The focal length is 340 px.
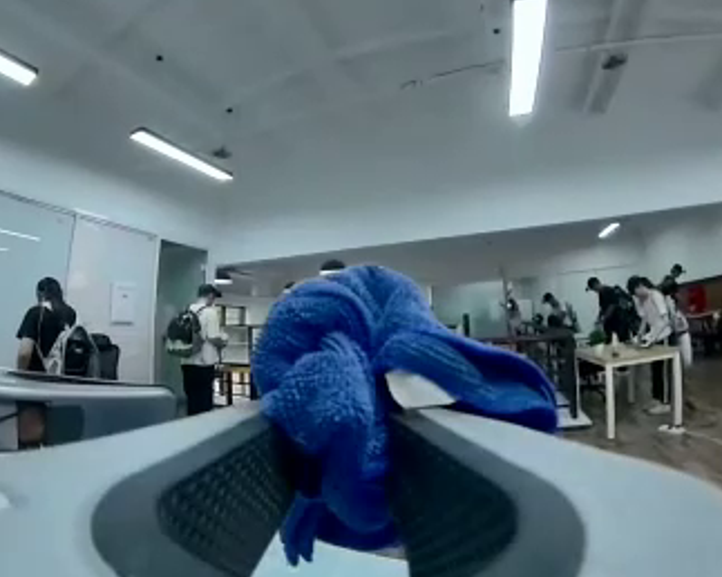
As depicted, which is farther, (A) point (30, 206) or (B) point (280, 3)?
(A) point (30, 206)

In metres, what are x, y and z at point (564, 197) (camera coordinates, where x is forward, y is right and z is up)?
(3.334, 2.260, 0.936)

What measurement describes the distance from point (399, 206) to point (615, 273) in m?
4.380

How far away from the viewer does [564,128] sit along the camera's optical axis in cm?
332.6

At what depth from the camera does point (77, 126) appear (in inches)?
107.18

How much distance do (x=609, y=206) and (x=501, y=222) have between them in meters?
1.221

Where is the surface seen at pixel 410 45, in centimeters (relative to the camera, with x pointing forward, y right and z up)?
(259.7, 48.1, 220.7)

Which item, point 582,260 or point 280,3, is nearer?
point 280,3

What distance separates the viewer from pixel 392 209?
3.958 meters

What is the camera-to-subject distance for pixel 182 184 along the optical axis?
13.514 ft

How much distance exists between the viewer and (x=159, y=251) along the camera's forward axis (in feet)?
12.685

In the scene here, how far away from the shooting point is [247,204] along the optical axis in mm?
4604

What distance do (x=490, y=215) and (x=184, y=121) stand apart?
3.728 meters

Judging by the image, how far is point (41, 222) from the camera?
249.1cm

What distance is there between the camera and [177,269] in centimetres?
448.6

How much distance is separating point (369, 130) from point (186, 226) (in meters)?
2.799

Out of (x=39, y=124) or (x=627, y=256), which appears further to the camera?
(x=627, y=256)

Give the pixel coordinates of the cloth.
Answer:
(345, 388)
